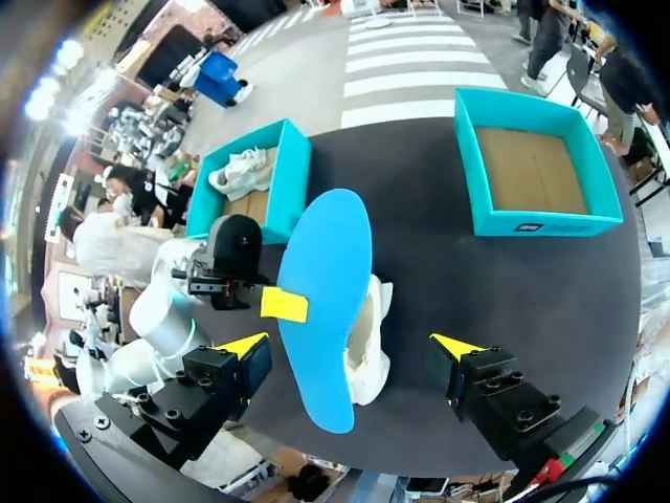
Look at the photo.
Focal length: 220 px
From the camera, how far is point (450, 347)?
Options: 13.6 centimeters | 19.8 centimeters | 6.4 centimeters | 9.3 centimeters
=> 9.3 centimeters
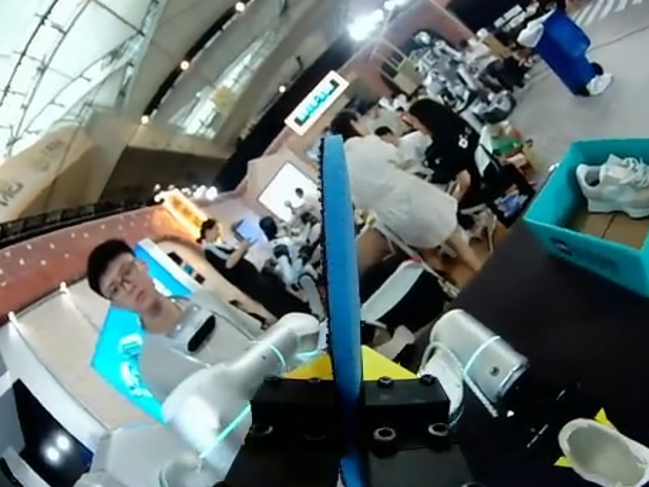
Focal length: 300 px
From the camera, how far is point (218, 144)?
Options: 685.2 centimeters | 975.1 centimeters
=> 685.2 centimeters
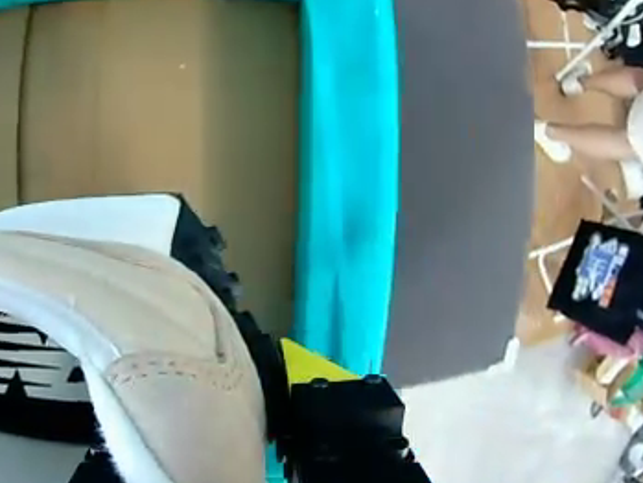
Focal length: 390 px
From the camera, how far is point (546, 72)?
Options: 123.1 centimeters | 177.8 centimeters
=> 123.1 centimeters
